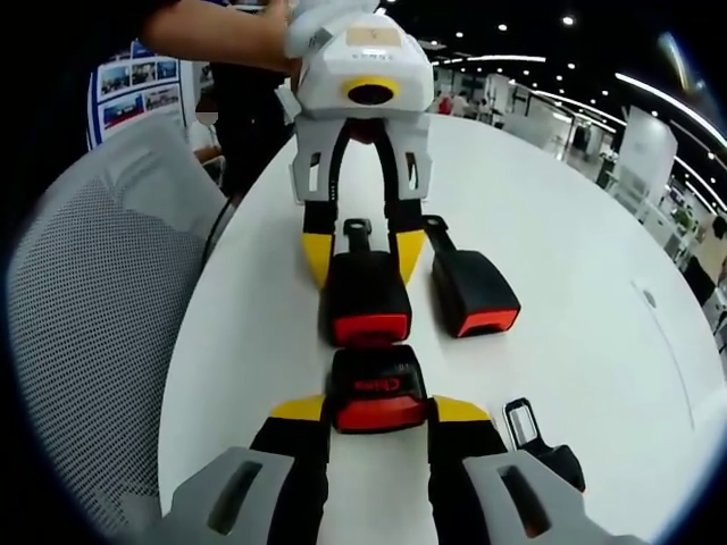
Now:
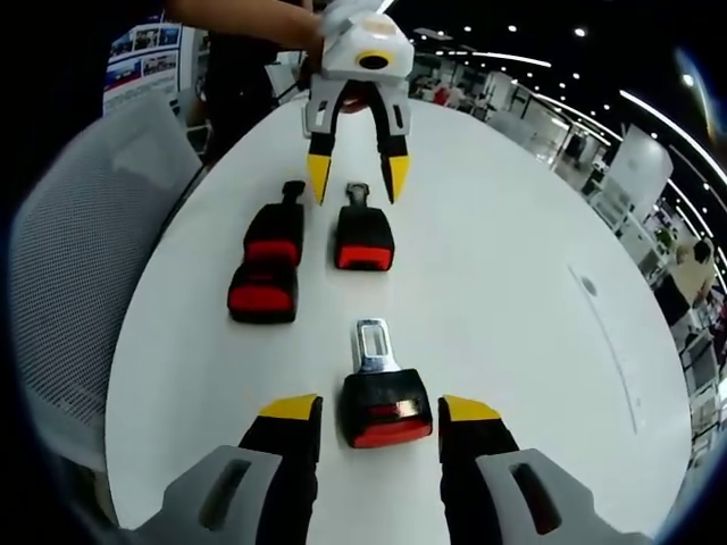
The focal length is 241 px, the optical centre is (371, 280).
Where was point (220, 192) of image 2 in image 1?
[259, 235]
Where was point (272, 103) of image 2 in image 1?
[286, 130]
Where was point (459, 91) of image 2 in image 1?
[462, 99]
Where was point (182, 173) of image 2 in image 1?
[204, 213]
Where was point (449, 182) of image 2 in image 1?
[510, 203]
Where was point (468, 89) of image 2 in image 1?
[470, 96]
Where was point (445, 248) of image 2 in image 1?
[541, 286]
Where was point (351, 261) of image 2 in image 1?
[470, 326]
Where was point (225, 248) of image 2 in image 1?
[288, 318]
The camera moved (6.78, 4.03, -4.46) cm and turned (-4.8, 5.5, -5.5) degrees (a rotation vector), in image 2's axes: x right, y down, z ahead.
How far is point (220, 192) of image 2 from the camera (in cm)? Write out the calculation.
Same point in image 1: (259, 235)
Lens distortion: too large to triangulate
Depth ~ 27.2 cm
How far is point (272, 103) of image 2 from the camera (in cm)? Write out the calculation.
Same point in image 1: (286, 130)
Lens distortion: too large to triangulate
Depth ~ 76.9 cm
